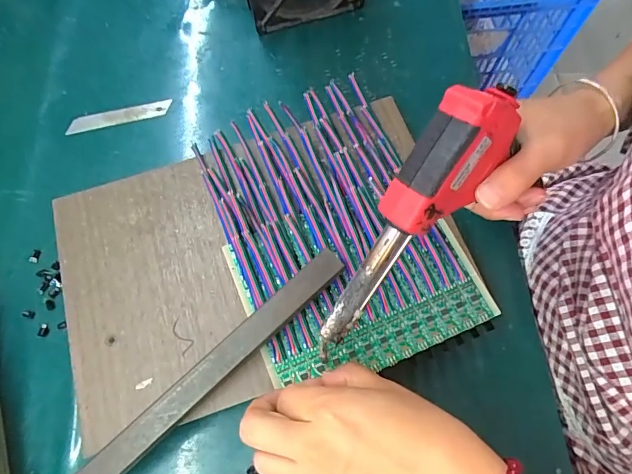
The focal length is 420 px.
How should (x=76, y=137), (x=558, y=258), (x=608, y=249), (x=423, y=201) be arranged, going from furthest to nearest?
(x=76, y=137), (x=558, y=258), (x=608, y=249), (x=423, y=201)

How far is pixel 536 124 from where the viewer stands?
25.9 centimetres

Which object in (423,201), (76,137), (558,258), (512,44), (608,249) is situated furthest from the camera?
(512,44)

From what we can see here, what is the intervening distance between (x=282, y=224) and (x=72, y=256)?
16.7cm

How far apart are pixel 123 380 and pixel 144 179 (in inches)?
6.27

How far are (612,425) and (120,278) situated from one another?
393 millimetres

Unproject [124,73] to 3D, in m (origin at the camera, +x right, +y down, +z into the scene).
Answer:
(-0.198, -0.169, 0.433)

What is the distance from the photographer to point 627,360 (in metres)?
0.29

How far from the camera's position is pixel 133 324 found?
12.16 inches

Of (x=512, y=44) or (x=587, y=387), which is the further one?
(x=512, y=44)

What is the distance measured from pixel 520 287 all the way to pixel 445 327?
0.09 meters

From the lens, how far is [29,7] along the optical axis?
0.47 m

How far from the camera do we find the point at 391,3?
1.488 ft

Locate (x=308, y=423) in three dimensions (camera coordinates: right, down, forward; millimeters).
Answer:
(-4, 100, 226)

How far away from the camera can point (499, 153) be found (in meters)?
0.25

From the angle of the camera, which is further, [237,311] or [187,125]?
[187,125]

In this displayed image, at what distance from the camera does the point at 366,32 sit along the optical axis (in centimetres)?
44.2

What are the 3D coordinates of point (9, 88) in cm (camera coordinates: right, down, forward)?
(-31.0, -15.0, 42.5)

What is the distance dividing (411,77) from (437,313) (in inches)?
9.63

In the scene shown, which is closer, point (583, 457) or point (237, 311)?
point (237, 311)

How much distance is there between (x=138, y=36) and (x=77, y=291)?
0.946ft

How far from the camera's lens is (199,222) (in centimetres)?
33.5

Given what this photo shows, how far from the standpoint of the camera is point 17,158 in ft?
1.29
